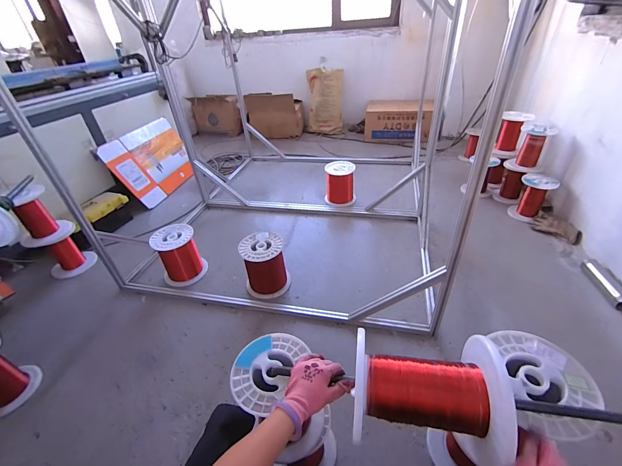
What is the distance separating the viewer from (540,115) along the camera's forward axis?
5.719 ft

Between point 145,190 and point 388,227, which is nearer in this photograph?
point 388,227

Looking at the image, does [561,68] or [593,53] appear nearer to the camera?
[593,53]

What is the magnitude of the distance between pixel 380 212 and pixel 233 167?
139.9 cm

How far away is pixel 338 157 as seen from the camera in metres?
2.505

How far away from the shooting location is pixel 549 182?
4.937ft

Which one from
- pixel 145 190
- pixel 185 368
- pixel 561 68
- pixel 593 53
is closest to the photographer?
pixel 185 368

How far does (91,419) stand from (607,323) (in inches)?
71.57

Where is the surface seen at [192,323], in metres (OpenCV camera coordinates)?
(-0.500, 0.385, 1.247)

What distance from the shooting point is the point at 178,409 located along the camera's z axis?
0.978 meters

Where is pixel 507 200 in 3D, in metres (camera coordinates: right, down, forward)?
(1.171, -0.195, 1.749)

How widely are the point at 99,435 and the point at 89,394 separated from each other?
0.152m

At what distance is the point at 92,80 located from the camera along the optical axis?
1.938 m

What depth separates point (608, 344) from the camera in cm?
103.6

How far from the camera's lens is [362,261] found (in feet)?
4.966

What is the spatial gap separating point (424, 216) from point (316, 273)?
0.647 metres

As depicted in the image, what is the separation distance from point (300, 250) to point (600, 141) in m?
1.481

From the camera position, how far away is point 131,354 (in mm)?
1130

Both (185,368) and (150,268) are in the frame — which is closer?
(185,368)

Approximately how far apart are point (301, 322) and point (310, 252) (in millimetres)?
481

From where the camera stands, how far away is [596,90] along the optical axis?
1361mm

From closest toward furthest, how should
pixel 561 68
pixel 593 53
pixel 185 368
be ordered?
pixel 185 368 < pixel 593 53 < pixel 561 68

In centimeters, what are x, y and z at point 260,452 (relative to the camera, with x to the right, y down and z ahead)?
(-7.2, 31.4, 42.1)
